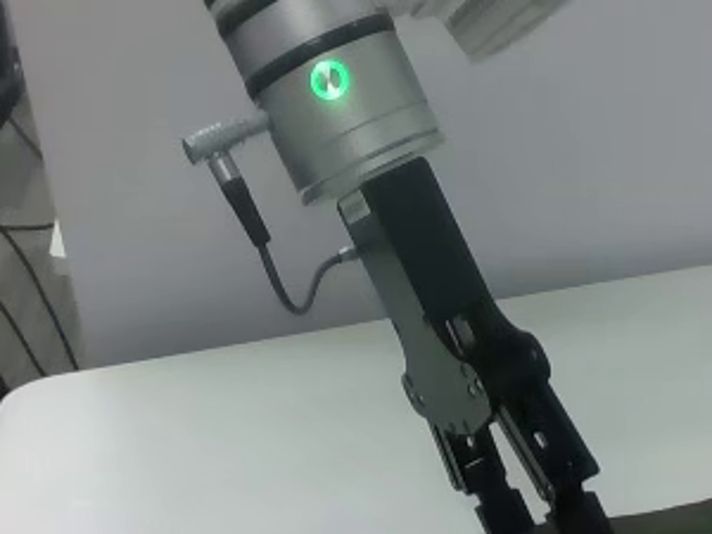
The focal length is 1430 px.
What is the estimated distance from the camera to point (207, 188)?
0.820 meters

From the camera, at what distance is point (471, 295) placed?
529mm

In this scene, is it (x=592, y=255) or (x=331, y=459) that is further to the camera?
(x=592, y=255)

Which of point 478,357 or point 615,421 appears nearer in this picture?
point 478,357

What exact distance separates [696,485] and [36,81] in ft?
1.391

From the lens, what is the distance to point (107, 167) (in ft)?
2.672

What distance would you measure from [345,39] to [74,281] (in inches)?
14.62

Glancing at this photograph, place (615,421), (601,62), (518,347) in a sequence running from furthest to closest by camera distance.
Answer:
(601,62)
(615,421)
(518,347)

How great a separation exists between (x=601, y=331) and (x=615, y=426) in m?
0.118

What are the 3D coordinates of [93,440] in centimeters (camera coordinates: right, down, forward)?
(-13.0, 8.6, 71.6)

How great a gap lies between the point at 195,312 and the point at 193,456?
17.4cm

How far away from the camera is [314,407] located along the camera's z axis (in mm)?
717

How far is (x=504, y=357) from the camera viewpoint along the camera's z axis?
0.523 m

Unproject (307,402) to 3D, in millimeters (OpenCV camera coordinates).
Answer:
(-25, 68, 725)

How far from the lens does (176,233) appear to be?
2.718 feet

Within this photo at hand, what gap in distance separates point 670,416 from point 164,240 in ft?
1.054

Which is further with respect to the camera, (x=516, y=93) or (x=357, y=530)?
(x=516, y=93)

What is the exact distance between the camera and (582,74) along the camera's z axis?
0.808 metres

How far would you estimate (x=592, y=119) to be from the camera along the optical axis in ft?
2.677

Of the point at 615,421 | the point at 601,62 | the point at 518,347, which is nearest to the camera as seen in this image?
the point at 518,347

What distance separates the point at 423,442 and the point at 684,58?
29.0 centimetres

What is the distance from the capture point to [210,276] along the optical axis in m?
0.837

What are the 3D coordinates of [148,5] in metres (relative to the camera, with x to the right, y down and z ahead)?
(-0.110, -0.139, 0.786)
